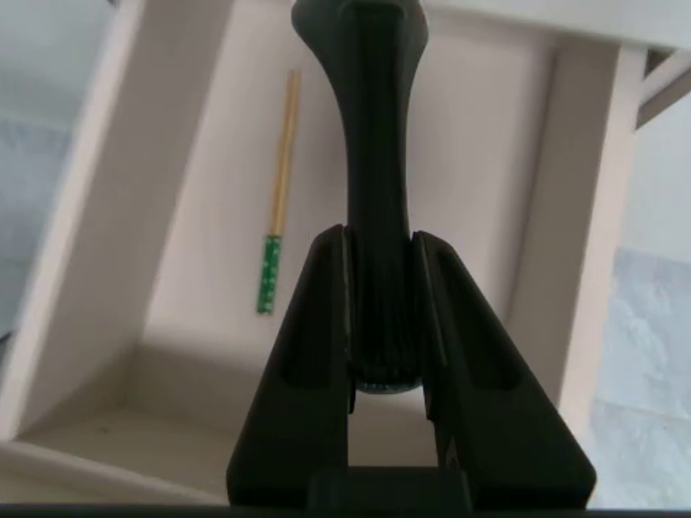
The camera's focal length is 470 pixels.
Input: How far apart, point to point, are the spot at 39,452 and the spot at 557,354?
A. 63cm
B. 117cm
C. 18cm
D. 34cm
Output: D
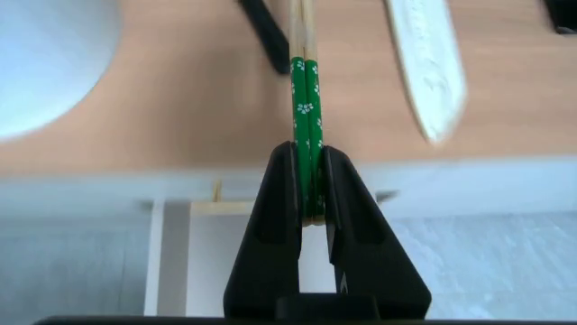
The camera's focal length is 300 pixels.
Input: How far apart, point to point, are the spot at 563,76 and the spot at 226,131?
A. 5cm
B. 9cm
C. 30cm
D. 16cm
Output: C
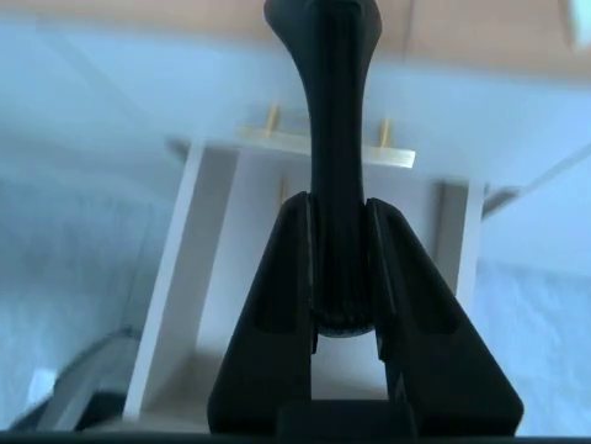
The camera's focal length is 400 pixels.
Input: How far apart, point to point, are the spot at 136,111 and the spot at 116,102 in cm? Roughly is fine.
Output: 2cm.
